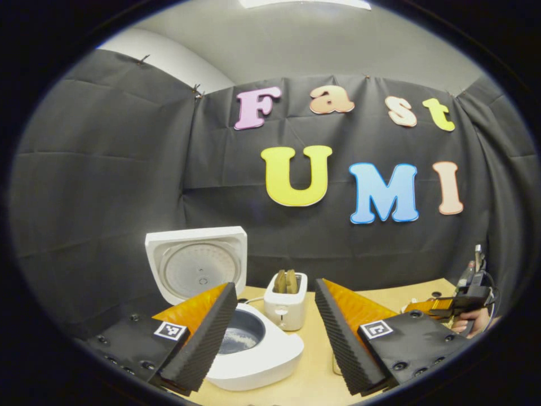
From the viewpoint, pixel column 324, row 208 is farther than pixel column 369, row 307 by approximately 0.741 meters.
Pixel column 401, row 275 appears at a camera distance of 0.691 meters.
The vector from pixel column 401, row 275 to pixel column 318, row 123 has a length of 1.026 meters.
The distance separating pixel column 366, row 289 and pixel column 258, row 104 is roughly 1.353 meters.
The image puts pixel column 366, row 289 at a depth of 0.757 meters.
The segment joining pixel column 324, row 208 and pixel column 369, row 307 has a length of 0.767 meters.
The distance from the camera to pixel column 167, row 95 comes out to 0.828 meters.
